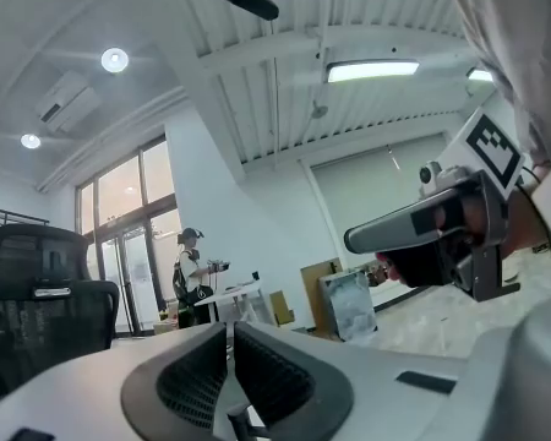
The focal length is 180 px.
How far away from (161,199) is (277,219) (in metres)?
2.38

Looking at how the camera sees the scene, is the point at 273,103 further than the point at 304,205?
No

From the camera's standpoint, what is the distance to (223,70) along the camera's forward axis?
126.3 centimetres

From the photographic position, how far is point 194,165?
313.2cm

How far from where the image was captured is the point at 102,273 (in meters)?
2.85

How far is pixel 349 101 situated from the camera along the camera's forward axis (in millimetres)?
2384

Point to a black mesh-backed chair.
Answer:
[27, 317]

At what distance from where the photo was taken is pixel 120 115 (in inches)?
116.64

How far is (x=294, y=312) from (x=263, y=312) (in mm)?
475

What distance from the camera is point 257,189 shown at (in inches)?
119.10

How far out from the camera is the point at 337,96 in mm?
2229

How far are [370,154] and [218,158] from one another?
2.74m

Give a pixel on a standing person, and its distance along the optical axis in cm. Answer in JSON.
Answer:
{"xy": [192, 272], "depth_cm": 179.5}

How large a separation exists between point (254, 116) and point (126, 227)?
132.46 inches

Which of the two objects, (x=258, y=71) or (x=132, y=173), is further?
(x=132, y=173)

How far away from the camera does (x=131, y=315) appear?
2.70 meters

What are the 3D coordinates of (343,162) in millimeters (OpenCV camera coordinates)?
(1206, -1013, 3237)

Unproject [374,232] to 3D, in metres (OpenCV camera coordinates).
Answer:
(0.080, 0.008, 0.147)

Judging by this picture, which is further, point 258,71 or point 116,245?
point 116,245
